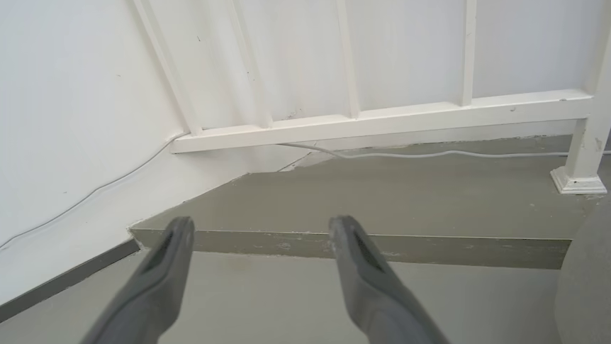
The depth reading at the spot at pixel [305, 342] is 60 centimetres.
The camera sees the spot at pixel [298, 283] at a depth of 72 centimetres.
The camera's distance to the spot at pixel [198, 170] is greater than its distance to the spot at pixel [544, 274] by 30 centimetres.
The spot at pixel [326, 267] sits 74 centimetres from the camera.
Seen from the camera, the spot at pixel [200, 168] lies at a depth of 93 centimetres.
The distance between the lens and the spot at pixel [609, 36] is 57 centimetres.
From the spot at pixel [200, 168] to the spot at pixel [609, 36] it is 84 centimetres.
